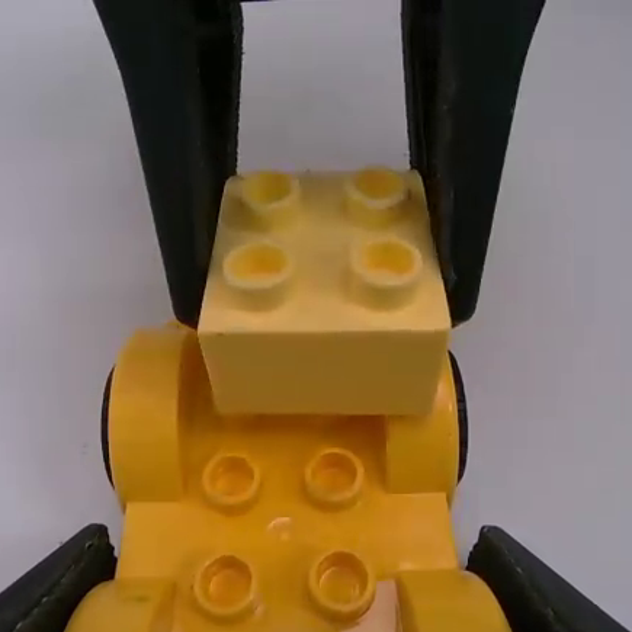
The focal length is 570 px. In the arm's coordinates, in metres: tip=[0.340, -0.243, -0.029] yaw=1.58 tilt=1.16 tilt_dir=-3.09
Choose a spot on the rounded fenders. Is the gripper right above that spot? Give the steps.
Rounded fenders: pixel (146, 423)
Going straight down, the gripper lands at: (287, 559)
Gap right in the picture ≈ -0.020 m
Gap up in the picture ≈ 0.015 m
Picture right, in the arm's axes = (cos(yaw), sin(yaw)) = (cos(1.58), sin(1.58)) = (-0.009, 1.000)
Picture up, in the arm's axes = (-sin(yaw), cos(yaw)) = (-1.000, -0.009)
Move = gap right × picture right + gap up × picture up = -0.020 × (-0.009, 1.000) + 0.015 × (-1.000, -0.009) = (-0.015, -0.020) m
New position = tip + move = (0.340, -0.243) + (-0.015, -0.020) = (0.325, -0.263) m
Distance to move = √((-0.015)² + (-0.020)²) = 0.025 m
Lined up (within 0.02 m)? 0.025 ≥ 0.02, so no
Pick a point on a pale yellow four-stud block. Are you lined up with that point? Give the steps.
Pale yellow four-stud block: pixel (324, 313)
Going straight down, the gripper lands at: (287, 559)
Gap right in the picture ≈ 0.009 m
Gap up in the picture ≈ 0.018 m
Picture right, in the arm's axes = (cos(yaw), sin(yaw)) = (cos(1.58), sin(1.58)) = (-0.009, 1.000)
Picture up, in the arm's axes = (-sin(yaw), cos(yaw)) = (-1.000, -0.009)
Move = gap right × picture right + gap up × picture up = 0.009 × (-0.009, 1.000) + 0.018 × (-1.000, -0.009) = (-0.018, 0.009) m
New position = tip + move = (0.340, -0.243) + (-0.018, 0.009) = (0.322, -0.234) m
Distance to move = √((-0.018)² + 0.009²) = 0.02012 m
Lined up (within 0.02 m)? 0.02012 ≥ 0.02, so no
